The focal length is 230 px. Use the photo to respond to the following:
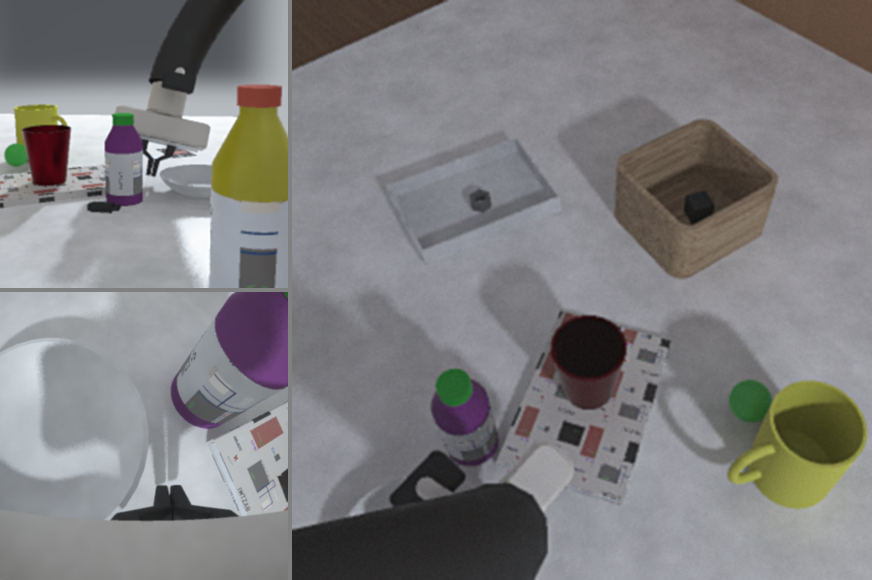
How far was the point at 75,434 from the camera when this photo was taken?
14.0 cm

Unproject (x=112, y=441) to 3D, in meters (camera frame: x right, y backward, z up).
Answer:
(-0.019, -0.138, -0.003)

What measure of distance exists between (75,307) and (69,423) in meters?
0.104

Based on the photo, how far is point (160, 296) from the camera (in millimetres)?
186

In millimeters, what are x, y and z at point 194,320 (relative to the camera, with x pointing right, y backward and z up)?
(46, -186, 105)

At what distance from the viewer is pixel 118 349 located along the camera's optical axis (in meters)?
0.164

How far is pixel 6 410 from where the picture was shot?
0.133 metres

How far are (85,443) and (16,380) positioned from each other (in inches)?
2.51

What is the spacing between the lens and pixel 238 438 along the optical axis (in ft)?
0.499

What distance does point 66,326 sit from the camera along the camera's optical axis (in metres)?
0.161

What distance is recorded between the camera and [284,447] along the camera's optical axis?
0.522 ft

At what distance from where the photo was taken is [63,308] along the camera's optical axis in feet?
0.540

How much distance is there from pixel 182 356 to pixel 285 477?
0.127 metres

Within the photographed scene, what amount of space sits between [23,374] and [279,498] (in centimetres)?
20.4

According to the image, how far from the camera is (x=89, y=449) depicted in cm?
13.9

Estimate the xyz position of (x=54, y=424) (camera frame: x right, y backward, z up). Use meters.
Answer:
(-0.058, -0.138, 0.007)
